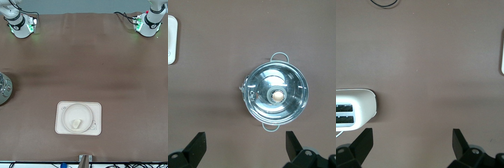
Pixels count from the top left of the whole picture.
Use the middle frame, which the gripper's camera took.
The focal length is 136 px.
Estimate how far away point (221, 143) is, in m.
0.653
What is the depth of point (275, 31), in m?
0.613
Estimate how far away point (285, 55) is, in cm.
61.6
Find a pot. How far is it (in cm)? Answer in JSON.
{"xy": [275, 91], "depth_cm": 44.8}
